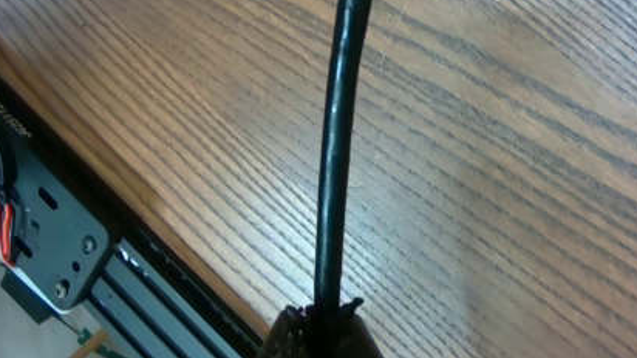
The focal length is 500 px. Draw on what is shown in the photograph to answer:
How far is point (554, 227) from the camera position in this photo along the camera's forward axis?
0.204 m

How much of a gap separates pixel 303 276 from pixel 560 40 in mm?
161

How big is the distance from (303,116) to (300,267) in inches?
3.05

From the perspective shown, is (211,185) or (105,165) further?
(105,165)

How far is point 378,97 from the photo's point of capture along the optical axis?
22.1cm

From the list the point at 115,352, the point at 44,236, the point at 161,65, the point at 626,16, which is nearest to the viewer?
the point at 626,16

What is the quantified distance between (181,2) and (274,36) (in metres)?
0.055

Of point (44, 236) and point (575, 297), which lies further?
point (44, 236)

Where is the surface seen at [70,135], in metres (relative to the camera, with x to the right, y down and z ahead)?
(-0.147, -0.026, 0.300)

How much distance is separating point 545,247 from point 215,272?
16.9 centimetres

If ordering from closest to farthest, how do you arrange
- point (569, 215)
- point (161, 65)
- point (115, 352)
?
point (569, 215)
point (161, 65)
point (115, 352)

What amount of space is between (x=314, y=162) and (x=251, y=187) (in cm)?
3.9

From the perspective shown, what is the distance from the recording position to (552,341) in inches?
8.49

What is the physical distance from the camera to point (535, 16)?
0.189m

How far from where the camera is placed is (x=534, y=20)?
7.45 inches

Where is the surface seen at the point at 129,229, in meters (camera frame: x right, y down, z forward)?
(-0.106, 0.028, 0.287)

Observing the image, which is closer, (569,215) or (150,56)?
(569,215)

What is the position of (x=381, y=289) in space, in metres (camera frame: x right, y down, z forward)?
(0.030, 0.053, 0.242)

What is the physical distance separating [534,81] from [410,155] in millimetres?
59

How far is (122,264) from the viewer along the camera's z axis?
0.928 ft

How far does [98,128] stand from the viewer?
0.290 metres

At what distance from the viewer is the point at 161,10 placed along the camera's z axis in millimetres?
255

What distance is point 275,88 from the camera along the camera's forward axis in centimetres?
24.0
